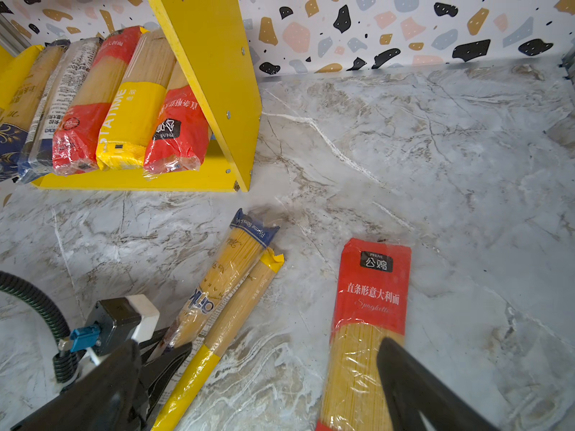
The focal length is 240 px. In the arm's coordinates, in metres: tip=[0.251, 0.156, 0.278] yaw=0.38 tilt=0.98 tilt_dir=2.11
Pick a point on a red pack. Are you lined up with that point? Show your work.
Red pack: at (176, 148)
Going straight down, the gripper lands at: (304, 351)
Gap right in the image ~ -0.116 m
Gap up in the image ~ 0.196 m
Image right, in the arm's axes = (cos(yaw), sin(yaw)) = (cos(0.38), sin(0.38)) = (0.929, 0.371)
Image up, in the arm's axes = (-sin(yaw), cos(yaw)) = (-0.371, 0.929)
Move = gap right * image right + gap up * image up = -0.116 * (0.929, 0.371) + 0.196 * (-0.371, 0.929) = (-0.180, 0.139) m
Target = tip + move = (0.251, 0.156) + (-0.180, 0.139) = (0.071, 0.295) m
Length of the move = sqrt((-0.180)**2 + 0.139**2) = 0.227 m
Lined up (within 0.02 m)? 0.227 >= 0.02, so no
